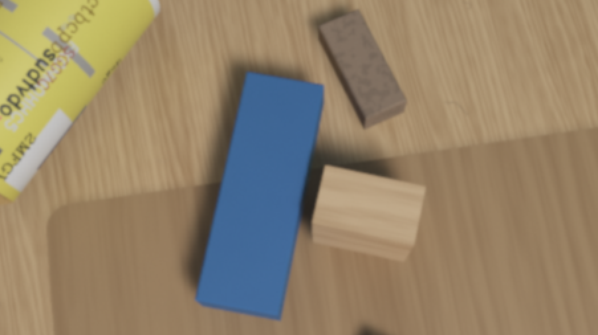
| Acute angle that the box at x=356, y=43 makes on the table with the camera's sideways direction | 66 deg |
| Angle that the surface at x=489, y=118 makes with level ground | 0 deg |
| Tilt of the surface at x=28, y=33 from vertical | 65 deg |
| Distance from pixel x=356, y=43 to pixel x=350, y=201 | 0.09m |
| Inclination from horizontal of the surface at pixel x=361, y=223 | 0 deg |
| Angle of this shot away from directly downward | 18 deg |
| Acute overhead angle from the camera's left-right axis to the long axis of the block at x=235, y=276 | 79 deg |
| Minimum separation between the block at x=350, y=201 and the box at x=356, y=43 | 0.03m |
